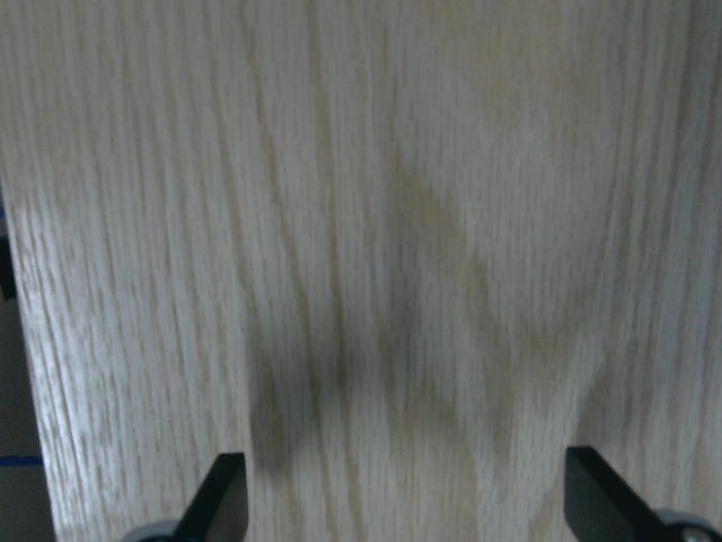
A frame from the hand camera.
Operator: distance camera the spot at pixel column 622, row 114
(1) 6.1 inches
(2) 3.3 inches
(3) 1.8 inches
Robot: 1
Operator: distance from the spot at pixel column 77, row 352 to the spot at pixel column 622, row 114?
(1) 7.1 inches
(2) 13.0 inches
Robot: 1
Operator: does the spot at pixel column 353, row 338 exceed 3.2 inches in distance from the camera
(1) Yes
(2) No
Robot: 1
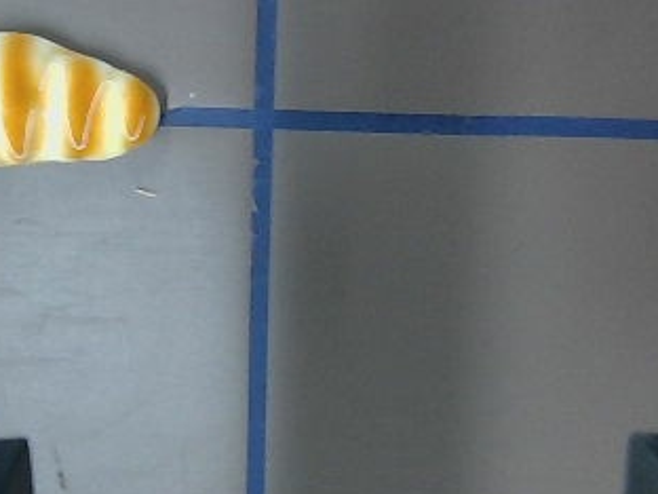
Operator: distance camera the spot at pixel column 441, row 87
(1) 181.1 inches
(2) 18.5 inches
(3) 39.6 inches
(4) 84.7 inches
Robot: 2
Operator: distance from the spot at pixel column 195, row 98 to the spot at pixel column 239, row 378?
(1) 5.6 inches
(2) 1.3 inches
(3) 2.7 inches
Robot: 1
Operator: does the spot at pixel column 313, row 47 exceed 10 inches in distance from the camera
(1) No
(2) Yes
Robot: 2
